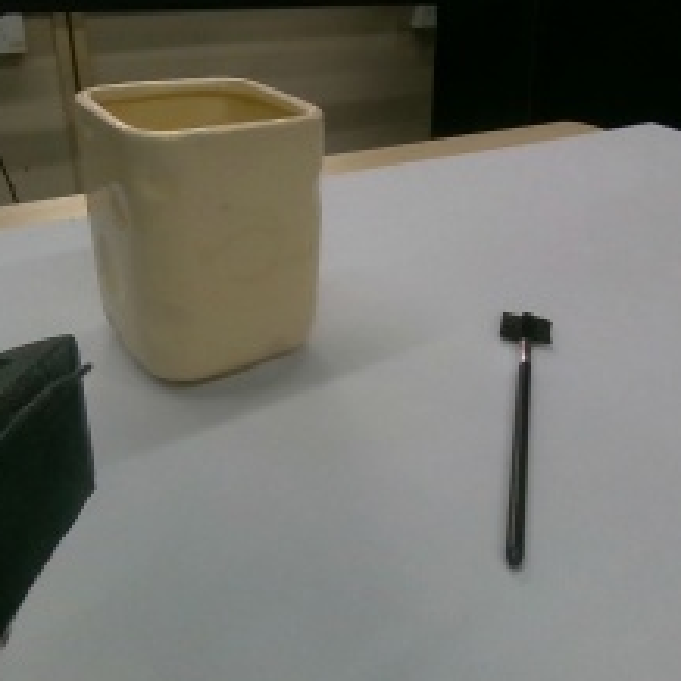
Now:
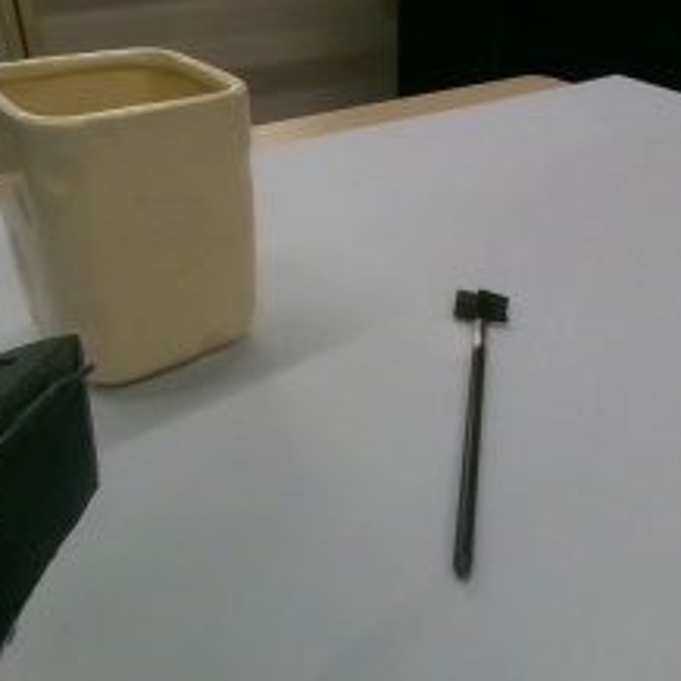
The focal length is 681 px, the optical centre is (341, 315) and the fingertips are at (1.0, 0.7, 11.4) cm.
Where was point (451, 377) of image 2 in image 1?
[498, 390]
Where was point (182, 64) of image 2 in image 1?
[260, 91]
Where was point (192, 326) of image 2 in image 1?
[258, 331]
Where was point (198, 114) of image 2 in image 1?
[281, 134]
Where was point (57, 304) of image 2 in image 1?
[139, 304]
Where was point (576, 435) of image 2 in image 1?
[619, 447]
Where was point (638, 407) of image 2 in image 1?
[678, 425]
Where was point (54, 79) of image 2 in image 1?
[146, 102]
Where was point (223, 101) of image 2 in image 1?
[302, 124]
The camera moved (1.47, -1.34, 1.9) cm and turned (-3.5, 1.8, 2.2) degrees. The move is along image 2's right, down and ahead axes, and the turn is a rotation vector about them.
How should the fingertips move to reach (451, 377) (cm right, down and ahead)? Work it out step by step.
Match in image 1: (498, 390)
Lens distortion: small
With the camera's turn undone = (498, 390) rotated by (3.5, -1.8, -2.2) degrees = (477, 342)
Parallax in y = 342 − 377 = -35 px
Pixels from centre = 342 − 315 = 27 px
Depth = (focal length × move down − pixels from centre × move ahead) / parallax = (681 × (-1.34) − 27 × 1.9) / (-35) = (-912.54 − 51.3) / (-35) = -963.84 / (-35) = 27.5 cm
Right of the camera = (x − centre x) × depth / focal length = (451 − 341) × 27.5 / 681 = 4.4 cm
Down from the camera = (y − centre y) × depth / focal length = (377 − 315) × 27.5 / 681 = 2.5 cm
Offset = (right, down, depth) − fingertips = (4.4, 2.5, 27.5) − (1.0, 0.7, 11.4) = (3.4, 1.8, 16.1) cm
Between the fingers? no
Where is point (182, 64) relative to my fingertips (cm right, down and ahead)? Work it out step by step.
Match in image 1: (260, 91)
Lens distortion: small
With the camera's turn undone = (260, 91) rotated by (3.5, -1.8, -2.2) degrees = (227, 47)
Parallax in x = 227 − 182 = 45 px
Pixels from centre = 227 − 341 = -114 px
Depth = (focal length × move right − pixels from centre × move ahead) / parallax = (681 × 1.47 − (-114) × 1.9) / 45 = (1001.07 − (-216.6)) / 45 = 1217.67 / 45 = 27.1 cm
Right of the camera = (x − centre x) × depth / focal length = (182 − 341) × 27.1 / 681 = -6.3 cm
Down from the camera = (y − centre y) × depth / focal length = (64 − 315) × 27.1 / 681 = -10.0 cm
Offset = (right, down, depth) − fingertips = (-6.3, -10.0, 27.1) − (1.0, 0.7, 11.4) = (-7.3, -10.7, 15.7) cm
Between the fingers? no
